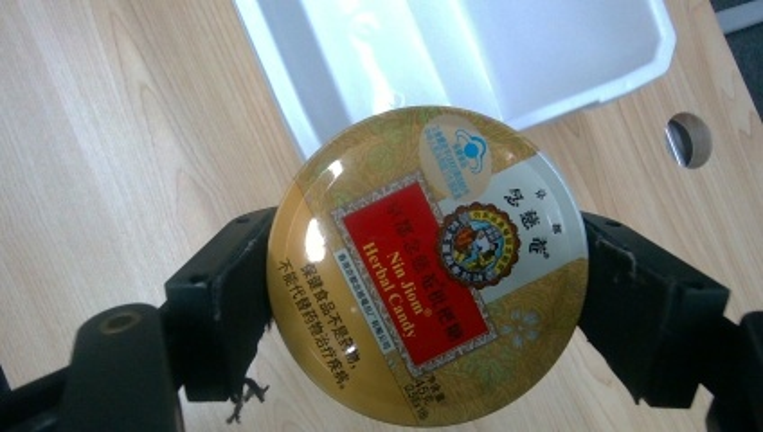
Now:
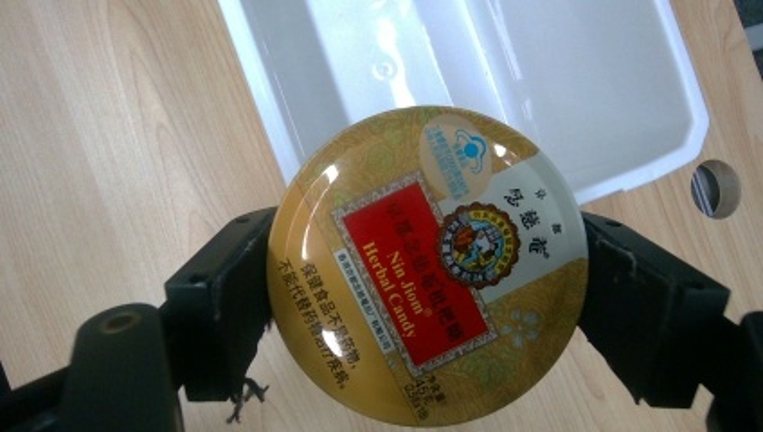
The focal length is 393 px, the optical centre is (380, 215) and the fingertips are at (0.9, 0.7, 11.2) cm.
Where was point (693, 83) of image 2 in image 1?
[660, 4]
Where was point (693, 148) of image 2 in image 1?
[664, 61]
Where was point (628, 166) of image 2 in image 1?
[601, 80]
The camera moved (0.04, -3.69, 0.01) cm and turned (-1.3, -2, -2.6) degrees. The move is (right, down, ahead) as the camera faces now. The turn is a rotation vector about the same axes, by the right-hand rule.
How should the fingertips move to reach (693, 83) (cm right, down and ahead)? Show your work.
Same point in image 1: (660, 4)
Lens distortion: small
Without the rotation = (660, 4) rotated by (1.3, 2, 2.6) degrees = (695, 0)
Parallax in y = 0 - 83 = -83 px
Pixels from centre = 0 - 215 = -215 px
Depth = (focal length * move down - pixels from centre * move ahead) / parallax = (393 * (-3.69) - (-215) * 0.01) / (-83) = (-1450.17 - (-2.15)) / (-83) = -1448.02 / (-83) = 17.4 cm
Right of the camera: about 14.0 cm
Down from the camera: about -5.9 cm
From the fingertips = (right, down, depth) - fingertips = (14.0, -5.9, 17.4) - (0.9, 0.7, 11.2) = (13.1, -6.6, 6.2) cm
Would the fingertips close on that exact spot? no
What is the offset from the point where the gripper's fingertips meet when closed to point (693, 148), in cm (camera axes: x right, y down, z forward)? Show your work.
Same point in image 1: (664, 61)
Lens distortion: small
Without the rotation = (664, 61) rotated by (1.3, 2, 2.6) degrees = (695, 60)
Parallax in y = 60 - 148 = -88 px
Pixels from centre = 60 - 215 = -155 px
Depth = (focal length * move down - pixels from centre * move ahead) / parallax = (393 * (-3.69) - (-155) * 0.01) / (-88) = (-1450.17 - (-1.55)) / (-88) = -1448.62 / (-88) = 16.5 cm
Right of the camera: about 13.3 cm
Down from the camera: about -2.8 cm
From the fingertips = (right, down, depth) - fingertips = (13.3, -2.8, 16.5) - (0.9, 0.7, 11.2) = (12.4, -3.5, 5.3) cm
Would the fingertips close on that exact spot? no
